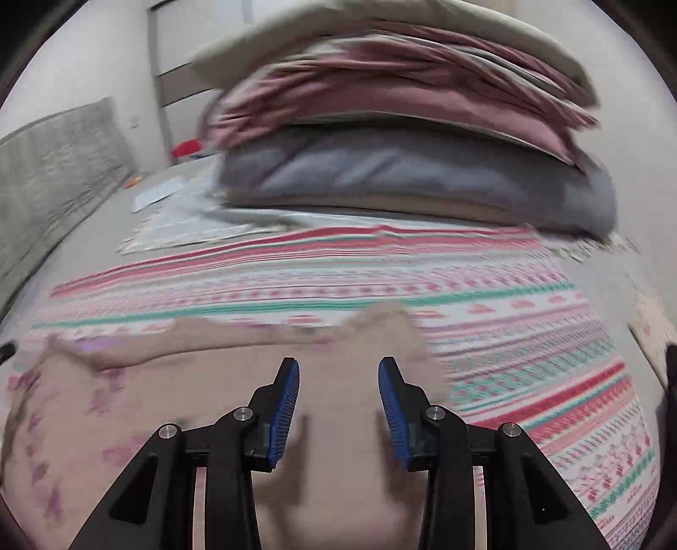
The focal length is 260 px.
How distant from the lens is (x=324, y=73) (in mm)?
322

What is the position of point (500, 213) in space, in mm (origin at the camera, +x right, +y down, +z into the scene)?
(301, -148, 413)

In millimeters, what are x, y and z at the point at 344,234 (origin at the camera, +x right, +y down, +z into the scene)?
(4, -90, 404)

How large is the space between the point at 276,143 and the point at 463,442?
489 mm

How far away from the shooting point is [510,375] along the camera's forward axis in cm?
21.5

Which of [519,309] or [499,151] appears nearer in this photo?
[519,309]

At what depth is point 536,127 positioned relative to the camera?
300 mm

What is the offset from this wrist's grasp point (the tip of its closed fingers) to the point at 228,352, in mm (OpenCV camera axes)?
(-97, 15, 71)

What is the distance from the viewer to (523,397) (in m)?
0.194

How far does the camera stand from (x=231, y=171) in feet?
1.400

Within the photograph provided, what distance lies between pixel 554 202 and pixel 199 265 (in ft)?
2.227

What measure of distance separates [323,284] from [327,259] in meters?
0.050

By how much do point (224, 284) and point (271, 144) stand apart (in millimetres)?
265

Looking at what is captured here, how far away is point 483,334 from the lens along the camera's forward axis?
0.256 meters

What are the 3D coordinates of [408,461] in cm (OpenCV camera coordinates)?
(2.0, 5.2, 6.6)

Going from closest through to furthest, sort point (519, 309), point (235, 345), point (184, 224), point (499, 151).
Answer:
point (235, 345)
point (519, 309)
point (499, 151)
point (184, 224)

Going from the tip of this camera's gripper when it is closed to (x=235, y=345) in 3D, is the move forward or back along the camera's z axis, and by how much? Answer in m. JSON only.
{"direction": "forward", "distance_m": 0.078}

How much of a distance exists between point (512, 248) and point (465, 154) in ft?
0.605

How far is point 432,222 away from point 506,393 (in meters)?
0.313

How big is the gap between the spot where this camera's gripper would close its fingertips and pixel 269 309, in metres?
0.198

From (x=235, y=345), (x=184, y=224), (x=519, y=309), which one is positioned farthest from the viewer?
(x=184, y=224)

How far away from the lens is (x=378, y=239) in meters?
0.391

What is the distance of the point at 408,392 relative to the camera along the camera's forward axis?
94 millimetres

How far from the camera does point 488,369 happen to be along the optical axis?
8.78 inches

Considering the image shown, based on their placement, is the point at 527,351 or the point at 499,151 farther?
the point at 499,151

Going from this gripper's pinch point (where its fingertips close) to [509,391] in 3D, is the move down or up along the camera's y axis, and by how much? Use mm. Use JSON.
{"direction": "down", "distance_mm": 62}

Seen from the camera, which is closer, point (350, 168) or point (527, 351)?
point (527, 351)
